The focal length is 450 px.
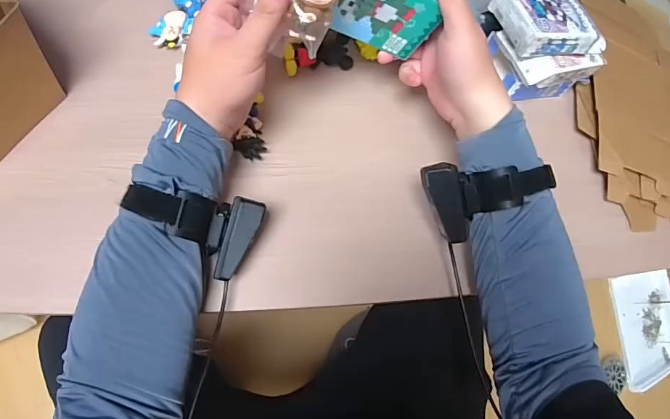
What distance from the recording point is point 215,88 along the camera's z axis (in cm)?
31.3

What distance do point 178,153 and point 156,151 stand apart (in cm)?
2.0

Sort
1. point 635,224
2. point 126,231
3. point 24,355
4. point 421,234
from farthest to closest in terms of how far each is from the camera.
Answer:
point 24,355, point 635,224, point 421,234, point 126,231

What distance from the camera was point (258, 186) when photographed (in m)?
0.424

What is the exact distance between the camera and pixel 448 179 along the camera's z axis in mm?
380

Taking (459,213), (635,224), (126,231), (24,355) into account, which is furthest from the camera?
(24,355)

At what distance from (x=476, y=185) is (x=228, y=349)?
3.031 ft

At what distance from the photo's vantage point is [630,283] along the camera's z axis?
1.375 m

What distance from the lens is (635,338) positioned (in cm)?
131.6

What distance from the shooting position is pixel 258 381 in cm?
127.8

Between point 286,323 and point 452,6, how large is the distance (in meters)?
1.004

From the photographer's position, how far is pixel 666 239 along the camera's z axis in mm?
542

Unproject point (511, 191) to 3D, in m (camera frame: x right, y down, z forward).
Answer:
(0.149, -0.016, 0.358)

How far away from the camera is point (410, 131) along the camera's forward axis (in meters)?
0.480

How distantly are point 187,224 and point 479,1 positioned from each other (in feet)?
1.502

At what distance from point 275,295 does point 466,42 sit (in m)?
0.277

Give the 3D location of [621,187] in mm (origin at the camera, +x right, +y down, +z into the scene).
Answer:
(377, -33, 501)

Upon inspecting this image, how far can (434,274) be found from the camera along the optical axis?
0.435 m

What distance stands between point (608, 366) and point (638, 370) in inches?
6.16

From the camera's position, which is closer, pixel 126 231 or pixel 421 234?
pixel 126 231

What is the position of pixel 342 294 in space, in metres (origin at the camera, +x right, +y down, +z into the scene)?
(0.007, 0.080, 0.413)
